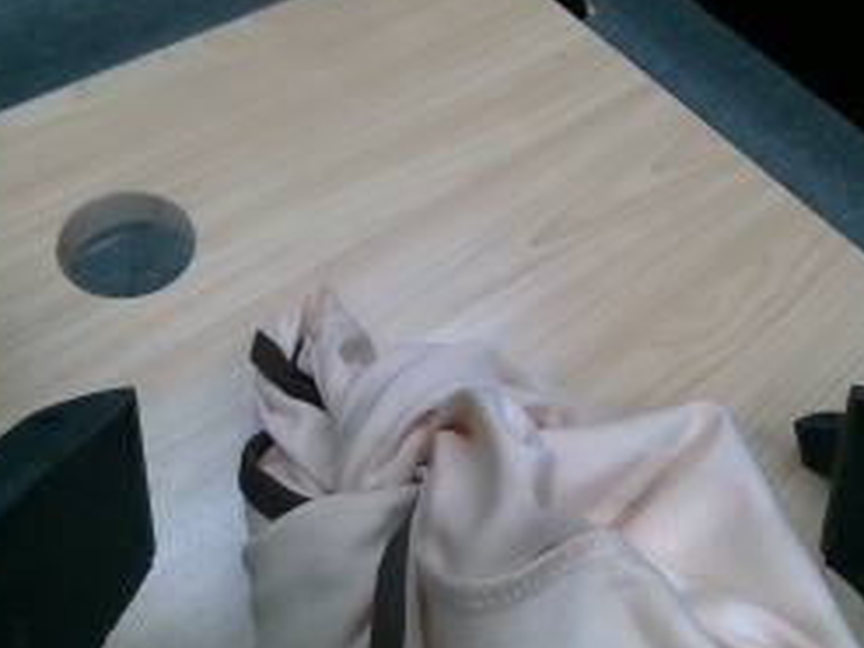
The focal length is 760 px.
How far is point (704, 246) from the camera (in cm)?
32.2
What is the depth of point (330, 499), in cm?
18.1
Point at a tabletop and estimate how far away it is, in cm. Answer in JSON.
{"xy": [127, 243], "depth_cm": 29.7}
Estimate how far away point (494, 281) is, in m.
0.298
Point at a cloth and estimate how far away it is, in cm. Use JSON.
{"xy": [494, 572], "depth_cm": 14.5}
